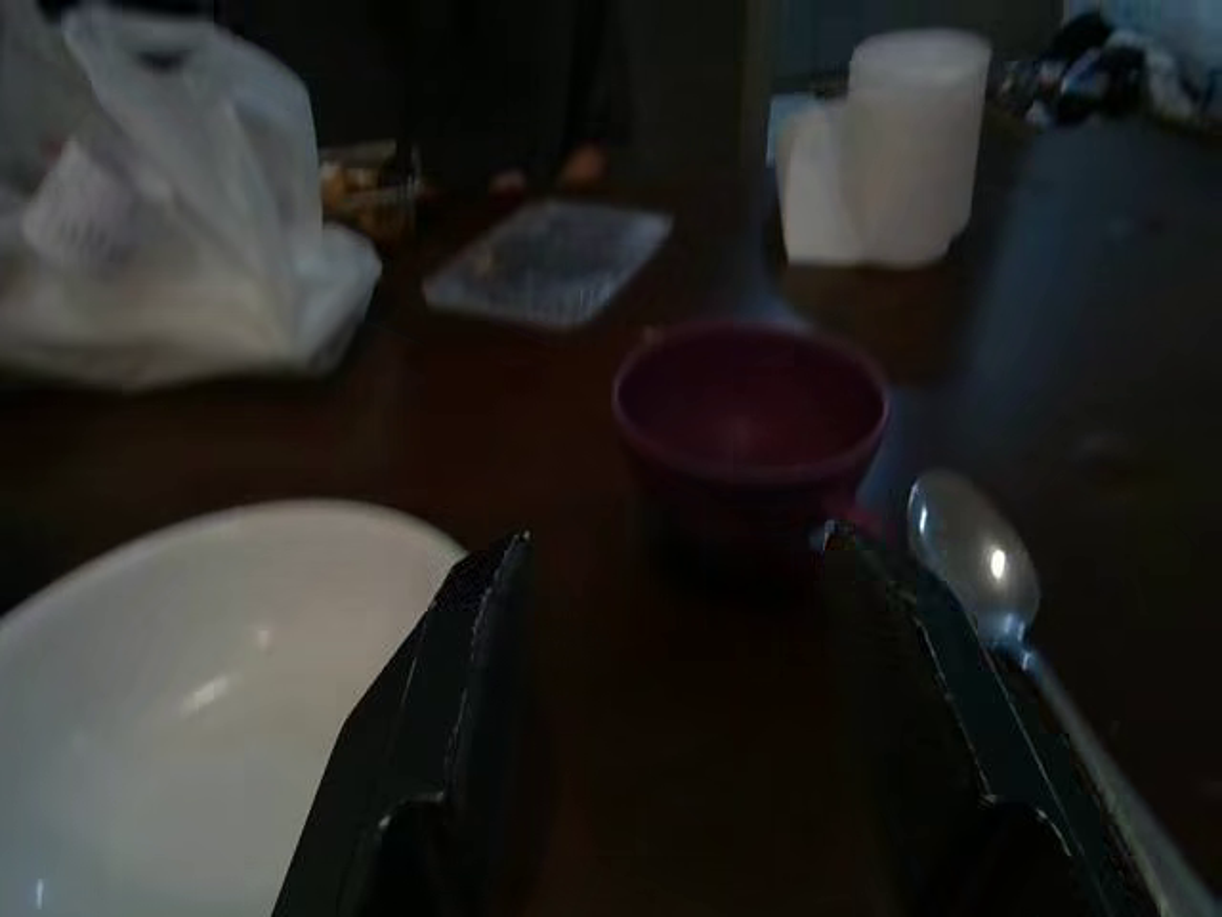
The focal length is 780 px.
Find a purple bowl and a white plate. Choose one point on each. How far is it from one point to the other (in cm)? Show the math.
Purple bowl: pixel (749, 421), depth: about 30.7 cm
White plate: pixel (184, 679), depth: about 24.1 cm
Offset in the image plane: about 20.5 cm
Depth offset = 30.7 - 24.1 = 6.6 cm
Straight-line distance = sqrt(offset in the image plane^2 + depth offset^2) = sqrt(20.5^2 + 6.6^2) = 21.5 cm
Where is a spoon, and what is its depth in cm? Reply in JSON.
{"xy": [961, 535], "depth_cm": 26.4}
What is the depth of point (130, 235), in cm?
36.6
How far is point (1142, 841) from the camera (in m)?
0.200
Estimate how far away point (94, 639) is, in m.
0.231
